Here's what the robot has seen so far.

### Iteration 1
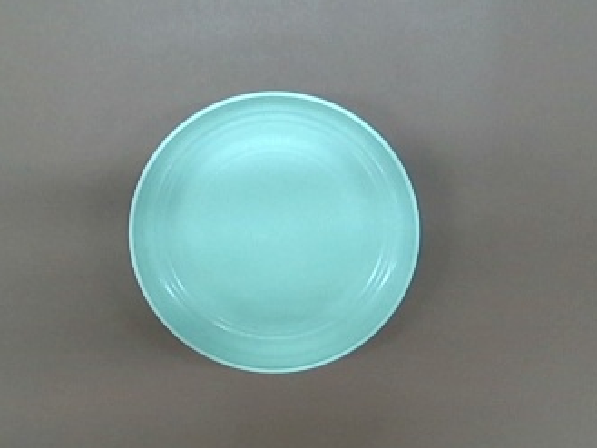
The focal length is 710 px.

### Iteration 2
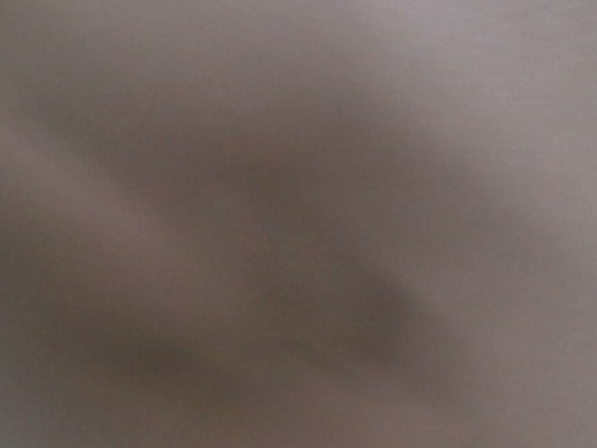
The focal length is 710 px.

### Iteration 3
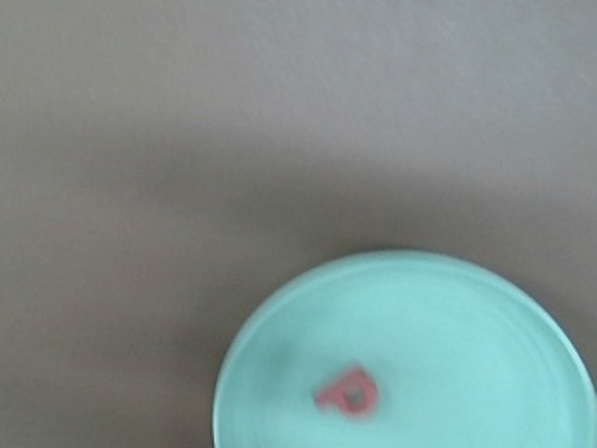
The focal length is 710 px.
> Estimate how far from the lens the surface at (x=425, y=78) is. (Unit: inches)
Approx. 14.0in.
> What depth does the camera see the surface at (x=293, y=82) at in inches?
Approx. 14.3in.
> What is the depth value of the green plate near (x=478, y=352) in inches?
Approx. 14.7in.
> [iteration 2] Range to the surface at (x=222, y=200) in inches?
Approx. 9.7in.
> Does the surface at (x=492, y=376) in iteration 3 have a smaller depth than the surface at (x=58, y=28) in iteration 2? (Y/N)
N.
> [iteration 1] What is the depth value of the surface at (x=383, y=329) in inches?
Approx. 20.8in.
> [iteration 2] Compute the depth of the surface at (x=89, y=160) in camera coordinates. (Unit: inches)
Approx. 9.6in.
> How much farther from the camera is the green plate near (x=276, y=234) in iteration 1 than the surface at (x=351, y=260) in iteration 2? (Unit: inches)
10.1in.
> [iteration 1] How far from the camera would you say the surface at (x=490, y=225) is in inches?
Approx. 20.3in.
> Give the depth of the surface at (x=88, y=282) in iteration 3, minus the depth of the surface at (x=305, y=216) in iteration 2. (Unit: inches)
5.8in.
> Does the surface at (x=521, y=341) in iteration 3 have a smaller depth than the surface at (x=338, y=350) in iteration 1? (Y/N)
Y.
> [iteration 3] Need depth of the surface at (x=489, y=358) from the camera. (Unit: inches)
Approx. 14.7in.
